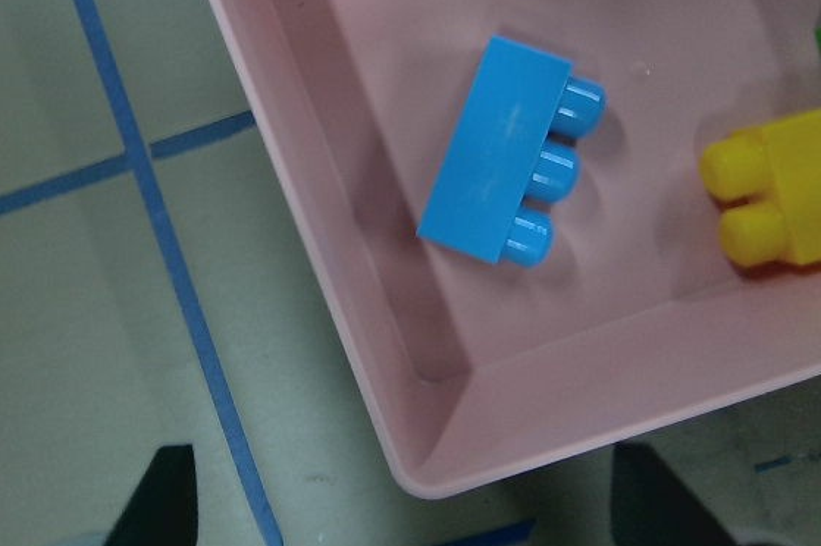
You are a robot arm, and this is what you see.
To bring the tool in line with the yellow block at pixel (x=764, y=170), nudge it right.
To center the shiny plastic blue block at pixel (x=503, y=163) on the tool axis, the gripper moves 51 mm to the right and 60 mm up.
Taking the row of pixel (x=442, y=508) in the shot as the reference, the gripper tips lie above it.
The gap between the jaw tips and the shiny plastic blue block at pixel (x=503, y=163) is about 167 mm.
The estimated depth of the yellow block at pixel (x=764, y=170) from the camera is 293 mm.
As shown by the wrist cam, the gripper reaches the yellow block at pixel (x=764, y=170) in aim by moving up.
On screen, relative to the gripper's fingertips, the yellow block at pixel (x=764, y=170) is higher.
